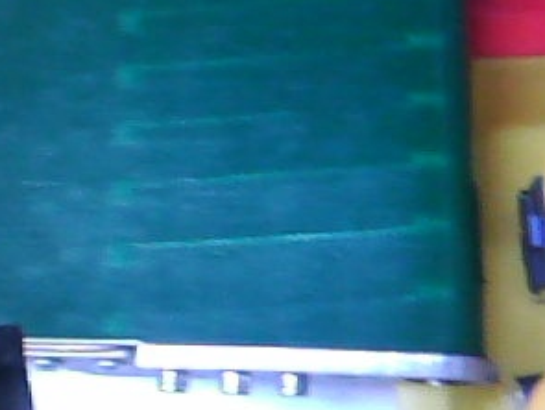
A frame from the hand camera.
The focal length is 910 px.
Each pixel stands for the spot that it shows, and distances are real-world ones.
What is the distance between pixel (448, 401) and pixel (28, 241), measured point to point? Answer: Roughly 4.4 inches.
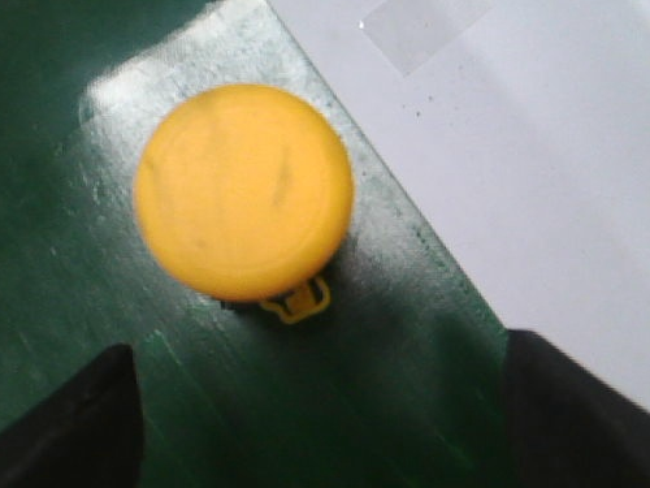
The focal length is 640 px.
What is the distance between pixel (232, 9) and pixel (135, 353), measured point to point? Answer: Roughly 4.1 inches.
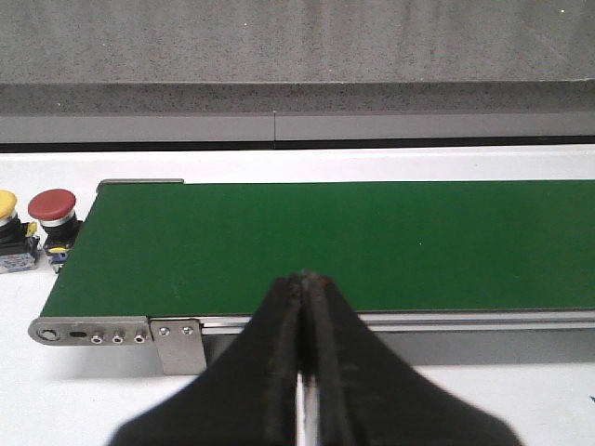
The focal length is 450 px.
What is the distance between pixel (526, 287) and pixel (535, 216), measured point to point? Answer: Roughly 3.5 inches.
